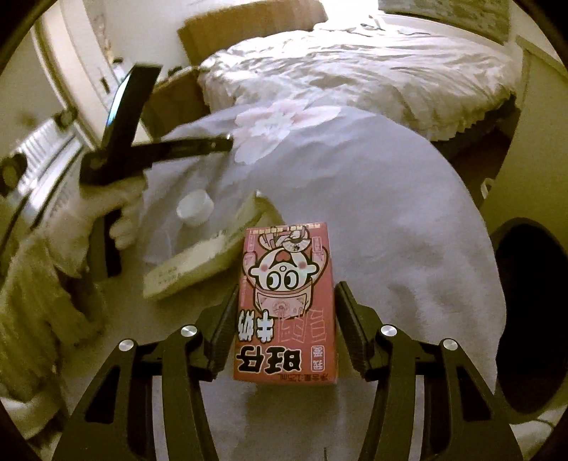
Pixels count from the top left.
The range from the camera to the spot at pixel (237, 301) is 4 inches.
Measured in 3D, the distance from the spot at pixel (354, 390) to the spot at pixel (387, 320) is 2 inches.
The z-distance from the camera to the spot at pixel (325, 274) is 4 inches.
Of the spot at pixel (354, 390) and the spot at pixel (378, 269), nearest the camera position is the spot at pixel (354, 390).
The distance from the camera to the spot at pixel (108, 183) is 6 inches.
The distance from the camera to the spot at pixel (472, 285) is 4 inches.
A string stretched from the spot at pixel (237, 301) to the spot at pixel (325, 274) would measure 2 inches.
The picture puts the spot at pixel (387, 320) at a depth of 4 inches.
